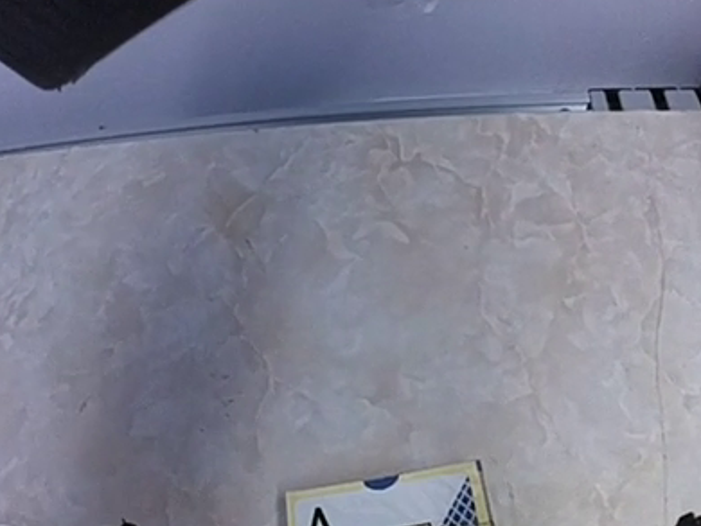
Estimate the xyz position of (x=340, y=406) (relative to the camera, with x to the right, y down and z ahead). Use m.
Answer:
(-0.004, 0.056, 0.242)

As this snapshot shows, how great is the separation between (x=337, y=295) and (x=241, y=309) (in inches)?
1.73

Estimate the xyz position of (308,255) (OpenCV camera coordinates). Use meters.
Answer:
(-0.020, -0.003, 0.295)

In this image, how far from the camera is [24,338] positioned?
30.1cm

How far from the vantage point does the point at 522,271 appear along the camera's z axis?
264mm

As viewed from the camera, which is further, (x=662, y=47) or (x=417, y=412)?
(x=662, y=47)

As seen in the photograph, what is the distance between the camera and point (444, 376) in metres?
0.241

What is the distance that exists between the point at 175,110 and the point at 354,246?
0.254m

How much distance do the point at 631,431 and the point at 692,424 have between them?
0.024m

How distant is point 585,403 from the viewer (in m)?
0.220

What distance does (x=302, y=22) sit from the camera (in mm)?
397

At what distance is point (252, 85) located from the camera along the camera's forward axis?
0.442 m

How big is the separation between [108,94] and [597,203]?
0.379 m

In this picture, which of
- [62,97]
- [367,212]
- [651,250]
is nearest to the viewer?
[651,250]

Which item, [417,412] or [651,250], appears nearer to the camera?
[417,412]

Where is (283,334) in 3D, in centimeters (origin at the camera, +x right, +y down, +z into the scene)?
(-2.9, 3.1, 27.0)

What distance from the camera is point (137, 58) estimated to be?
44.0 cm

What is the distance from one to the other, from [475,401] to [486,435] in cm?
1.5

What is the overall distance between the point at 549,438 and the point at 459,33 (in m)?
0.271

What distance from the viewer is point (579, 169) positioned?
0.292 m

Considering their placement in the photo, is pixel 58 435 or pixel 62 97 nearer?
pixel 58 435

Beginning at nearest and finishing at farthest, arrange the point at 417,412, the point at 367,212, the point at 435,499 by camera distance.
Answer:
the point at 435,499, the point at 417,412, the point at 367,212

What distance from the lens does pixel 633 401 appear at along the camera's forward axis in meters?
0.215
